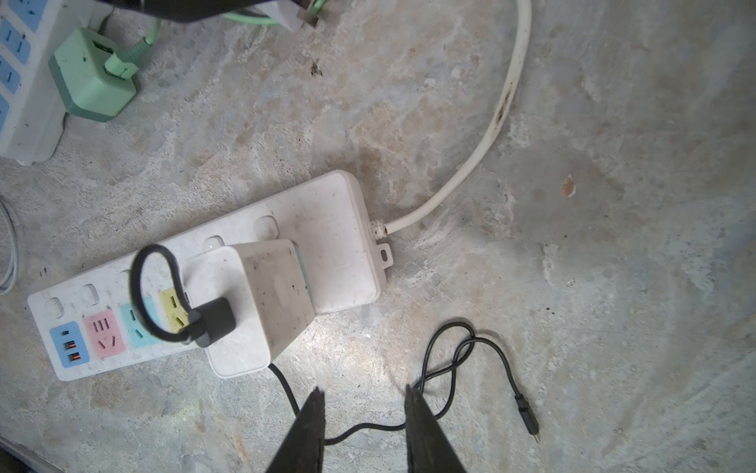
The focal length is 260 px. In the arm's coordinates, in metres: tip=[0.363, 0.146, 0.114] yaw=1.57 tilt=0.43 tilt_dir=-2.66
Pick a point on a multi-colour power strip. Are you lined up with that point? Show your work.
Multi-colour power strip: pixel (95, 339)
Spot straight below the gripper: (396, 313)
Gap right in the picture: about -0.247 m
Gap up in the picture: about -0.029 m
Picture right, in the arm's axes = (cos(yaw), sin(yaw)) = (cos(1.57), sin(1.57)) = (0.001, 1.000)
Picture up, in the arm's axes = (-sin(yaw), cos(yaw)) = (-1.000, 0.001)
Move = gap right * picture right + gap up * picture up = -0.247 * (0.001, 1.000) + (-0.029) * (-1.000, 0.001) = (0.029, -0.247) m
Target = tip + move = (0.363, 0.146) + (0.029, -0.247) = (0.392, -0.101) m
Length of the move = sqrt(0.029^2 + (-0.247)^2) = 0.249 m
Lined up (within 0.02 m)? 0.249 >= 0.02, so no
